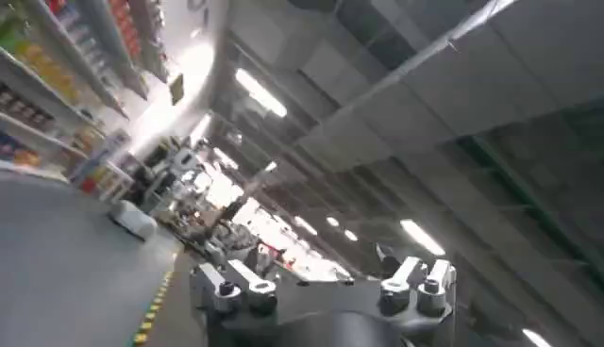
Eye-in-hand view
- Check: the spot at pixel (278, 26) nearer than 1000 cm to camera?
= yes
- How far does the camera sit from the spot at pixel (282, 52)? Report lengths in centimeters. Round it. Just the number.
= 498
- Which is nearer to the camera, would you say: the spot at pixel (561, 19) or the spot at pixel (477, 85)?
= spot at pixel (561, 19)
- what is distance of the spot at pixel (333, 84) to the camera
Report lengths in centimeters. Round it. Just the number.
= 478
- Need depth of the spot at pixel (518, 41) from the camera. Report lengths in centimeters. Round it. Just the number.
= 219
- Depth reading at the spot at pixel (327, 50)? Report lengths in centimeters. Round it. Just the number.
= 430
